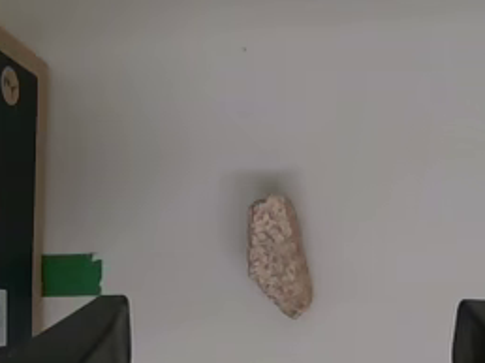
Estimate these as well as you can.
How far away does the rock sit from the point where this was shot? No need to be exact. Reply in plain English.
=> 40 cm or so.
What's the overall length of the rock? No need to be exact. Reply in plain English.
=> Best guess, 7 cm.
